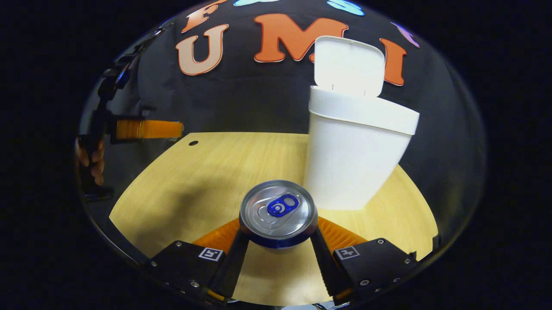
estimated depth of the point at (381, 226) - 24 cm
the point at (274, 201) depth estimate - 11 cm
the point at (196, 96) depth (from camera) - 54 cm
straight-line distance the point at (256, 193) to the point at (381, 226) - 36 cm
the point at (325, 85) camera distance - 30 cm
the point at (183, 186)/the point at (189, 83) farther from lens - the point at (189, 83)
